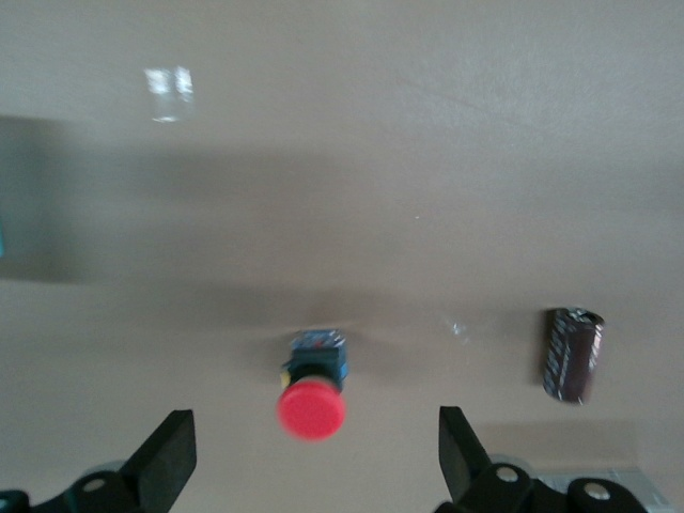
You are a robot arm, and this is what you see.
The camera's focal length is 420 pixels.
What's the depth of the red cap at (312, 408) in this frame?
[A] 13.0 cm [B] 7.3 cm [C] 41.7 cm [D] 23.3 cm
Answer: [D]
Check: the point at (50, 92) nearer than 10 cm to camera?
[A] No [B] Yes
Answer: [A]
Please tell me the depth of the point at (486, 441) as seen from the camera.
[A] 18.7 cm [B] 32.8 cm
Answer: [B]
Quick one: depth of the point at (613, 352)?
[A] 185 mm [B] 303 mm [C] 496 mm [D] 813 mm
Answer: [B]
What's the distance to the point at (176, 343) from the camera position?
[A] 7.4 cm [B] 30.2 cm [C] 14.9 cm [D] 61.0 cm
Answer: [B]
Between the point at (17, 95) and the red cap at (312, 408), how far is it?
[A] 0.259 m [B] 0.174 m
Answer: [A]
